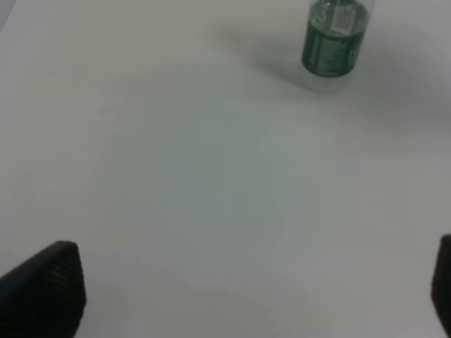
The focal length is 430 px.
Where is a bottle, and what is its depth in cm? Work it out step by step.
Pixel: (336, 36)
Endpoints: (305, 38), (359, 47)
Size in pixels = √((359 - 305)² + (47 - 38)²) = 55 px
Actual size ≈ 4.8 cm
Depth = focal length × actual size / size in pixels = 430 × 4.8 / 55 = 37.5 cm
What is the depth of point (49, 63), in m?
0.426
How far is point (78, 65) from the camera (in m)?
0.426
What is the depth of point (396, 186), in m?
0.355
